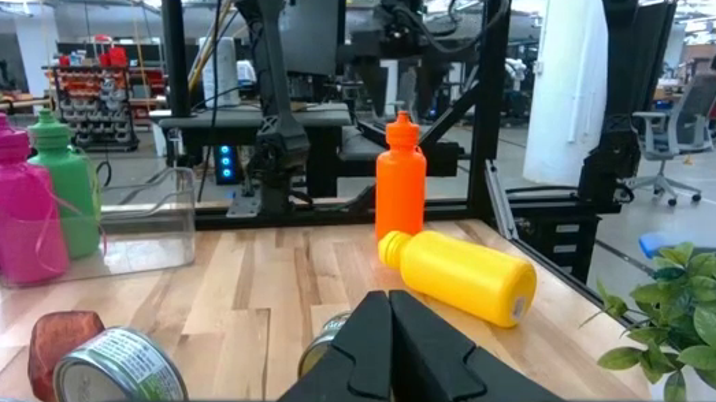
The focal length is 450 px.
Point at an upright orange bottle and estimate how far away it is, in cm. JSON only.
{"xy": [401, 178], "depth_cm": 62.7}
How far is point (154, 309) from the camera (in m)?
0.490
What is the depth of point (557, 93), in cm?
350.4
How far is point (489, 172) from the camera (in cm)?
78.2
